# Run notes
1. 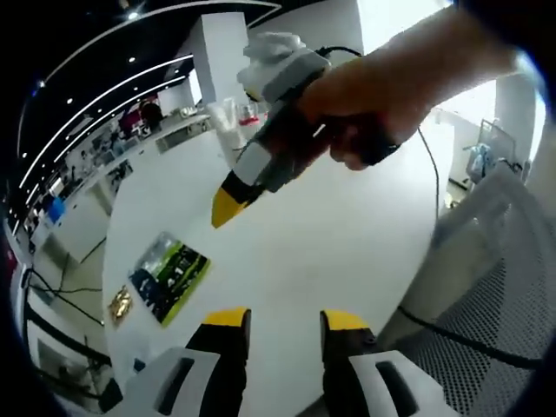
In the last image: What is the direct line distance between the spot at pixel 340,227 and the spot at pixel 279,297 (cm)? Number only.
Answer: 13.2
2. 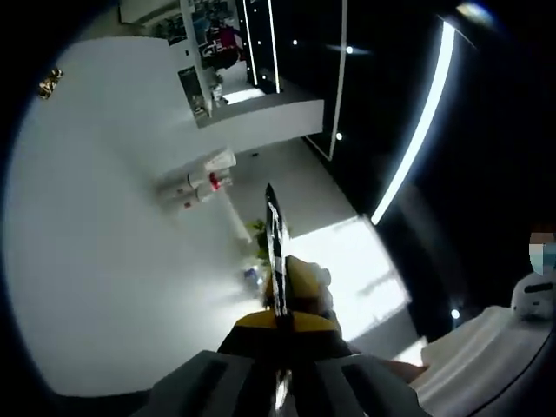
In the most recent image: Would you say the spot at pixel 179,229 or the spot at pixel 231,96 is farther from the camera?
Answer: spot at pixel 231,96
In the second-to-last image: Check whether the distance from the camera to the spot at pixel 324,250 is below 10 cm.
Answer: No.
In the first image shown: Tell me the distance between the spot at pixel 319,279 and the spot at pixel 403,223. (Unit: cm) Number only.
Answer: 16.3
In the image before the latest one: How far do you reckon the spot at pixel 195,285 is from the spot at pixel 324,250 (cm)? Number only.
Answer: 17.9
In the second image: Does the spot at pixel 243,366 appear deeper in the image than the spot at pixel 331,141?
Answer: No.
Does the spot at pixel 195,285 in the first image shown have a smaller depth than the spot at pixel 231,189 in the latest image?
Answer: Yes.
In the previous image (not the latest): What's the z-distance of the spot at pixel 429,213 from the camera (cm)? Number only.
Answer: 25.1
